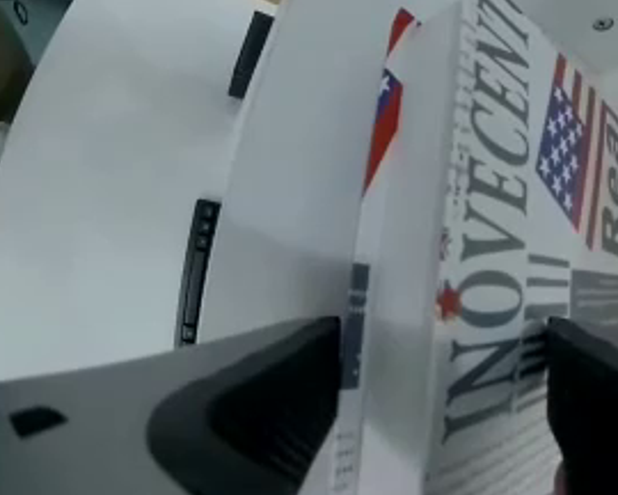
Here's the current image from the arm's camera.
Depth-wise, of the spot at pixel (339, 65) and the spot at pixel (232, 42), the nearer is the spot at pixel (339, 65).
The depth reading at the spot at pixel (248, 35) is 521 millimeters.
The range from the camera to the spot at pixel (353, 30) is 122 millimeters.
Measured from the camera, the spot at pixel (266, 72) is 116 millimeters away.
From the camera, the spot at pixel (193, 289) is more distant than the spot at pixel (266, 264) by 465 millimeters.
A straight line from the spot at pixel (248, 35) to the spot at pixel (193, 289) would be 410 millimeters long.
